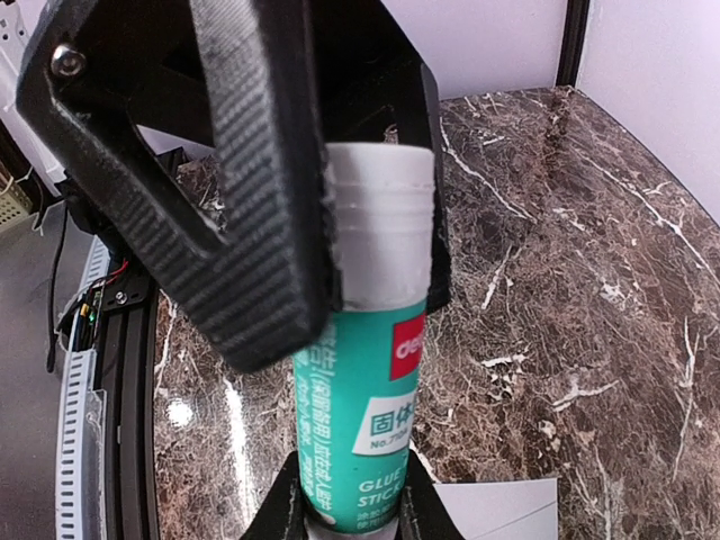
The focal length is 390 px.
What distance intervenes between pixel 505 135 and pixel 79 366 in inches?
24.21

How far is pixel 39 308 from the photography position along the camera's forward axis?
40.5cm

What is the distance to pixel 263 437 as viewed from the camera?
0.953ft

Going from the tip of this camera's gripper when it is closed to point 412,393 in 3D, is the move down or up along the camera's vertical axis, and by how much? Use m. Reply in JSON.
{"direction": "up", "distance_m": 0.030}

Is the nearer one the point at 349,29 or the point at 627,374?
the point at 349,29

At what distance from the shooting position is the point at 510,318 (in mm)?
326

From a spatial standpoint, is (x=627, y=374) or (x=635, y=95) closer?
(x=627, y=374)

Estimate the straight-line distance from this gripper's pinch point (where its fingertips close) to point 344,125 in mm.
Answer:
96

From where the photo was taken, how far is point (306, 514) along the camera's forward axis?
72mm

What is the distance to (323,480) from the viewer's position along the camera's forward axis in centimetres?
6.7

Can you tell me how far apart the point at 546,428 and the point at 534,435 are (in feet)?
0.039

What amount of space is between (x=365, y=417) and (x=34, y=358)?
49.9 centimetres

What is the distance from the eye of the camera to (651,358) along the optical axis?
0.276 m

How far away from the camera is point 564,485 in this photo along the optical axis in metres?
0.232

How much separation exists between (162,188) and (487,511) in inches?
11.36

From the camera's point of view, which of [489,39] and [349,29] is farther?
[489,39]

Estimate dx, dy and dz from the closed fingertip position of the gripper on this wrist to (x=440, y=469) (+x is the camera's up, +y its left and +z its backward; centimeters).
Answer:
(-9.8, -6.8, -16.5)

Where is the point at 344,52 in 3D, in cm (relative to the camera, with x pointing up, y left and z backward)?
(6.1, 0.1, -9.7)

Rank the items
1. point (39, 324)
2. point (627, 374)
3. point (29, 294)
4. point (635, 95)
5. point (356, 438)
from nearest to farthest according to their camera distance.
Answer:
point (356, 438) < point (627, 374) < point (39, 324) < point (29, 294) < point (635, 95)

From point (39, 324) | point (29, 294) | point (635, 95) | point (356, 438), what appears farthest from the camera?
point (635, 95)

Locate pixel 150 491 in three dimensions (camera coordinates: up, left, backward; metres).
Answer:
(-0.190, 0.172, -0.265)

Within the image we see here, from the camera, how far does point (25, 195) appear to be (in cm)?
51.5

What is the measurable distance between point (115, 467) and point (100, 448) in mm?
25

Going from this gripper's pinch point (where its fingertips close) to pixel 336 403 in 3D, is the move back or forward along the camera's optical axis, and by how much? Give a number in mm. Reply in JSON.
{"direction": "back", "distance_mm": 33}

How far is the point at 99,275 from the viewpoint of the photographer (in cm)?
42.2

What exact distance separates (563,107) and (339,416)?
656mm

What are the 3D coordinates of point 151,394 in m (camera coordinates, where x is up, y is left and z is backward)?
(-0.118, 0.189, -0.323)
